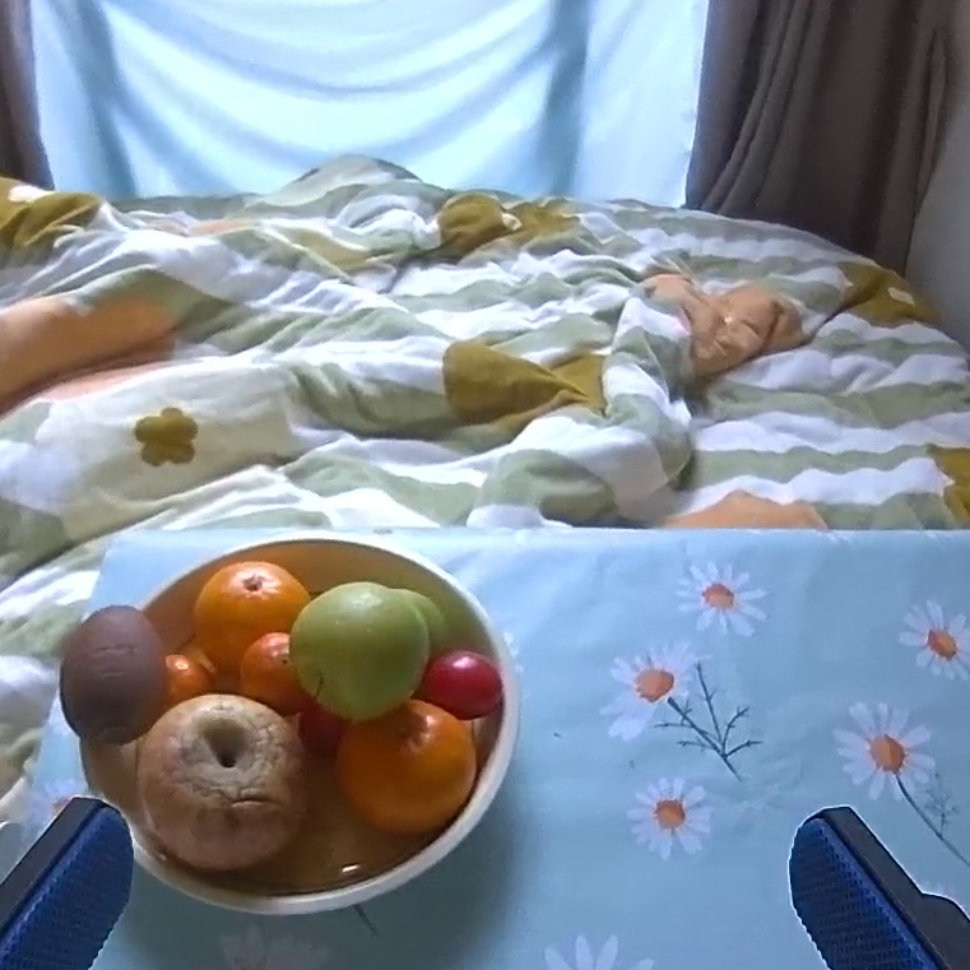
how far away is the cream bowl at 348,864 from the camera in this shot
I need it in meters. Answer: It's 0.313m away.
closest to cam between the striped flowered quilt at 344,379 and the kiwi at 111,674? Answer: It looks like the kiwi is nearer.
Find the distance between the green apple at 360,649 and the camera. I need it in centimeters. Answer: That's 29.3cm.
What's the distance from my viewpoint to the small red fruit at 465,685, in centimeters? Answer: Roughly 33.3cm.
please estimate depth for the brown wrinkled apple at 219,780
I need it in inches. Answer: Estimated at 10.8in.
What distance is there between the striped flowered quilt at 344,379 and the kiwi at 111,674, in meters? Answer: It comes to 0.559m.
